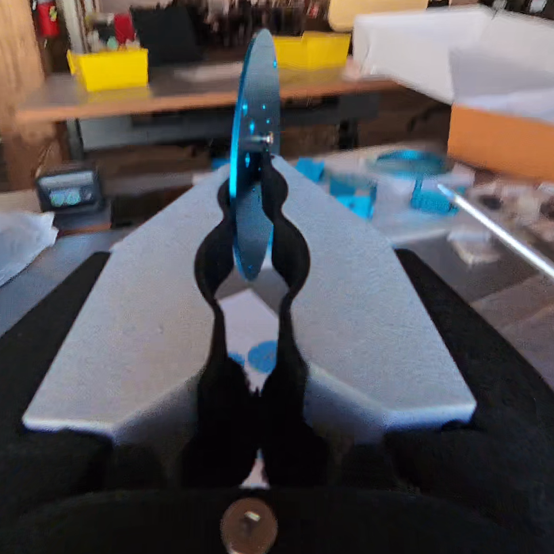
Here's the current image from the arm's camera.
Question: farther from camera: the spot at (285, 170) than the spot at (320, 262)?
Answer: Yes.

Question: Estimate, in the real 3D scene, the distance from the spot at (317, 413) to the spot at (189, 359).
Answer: Best guess: 2.1 centimeters.

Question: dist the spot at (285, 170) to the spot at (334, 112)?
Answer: About 139.5 centimeters.

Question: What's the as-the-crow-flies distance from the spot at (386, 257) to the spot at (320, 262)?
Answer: Somewhere around 1.4 centimeters.

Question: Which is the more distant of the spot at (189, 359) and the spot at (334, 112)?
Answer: The spot at (334, 112) is deeper.

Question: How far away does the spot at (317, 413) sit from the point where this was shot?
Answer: I'd say 7.5 centimeters.

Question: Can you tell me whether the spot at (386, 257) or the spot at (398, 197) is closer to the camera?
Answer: Should be the spot at (386, 257).

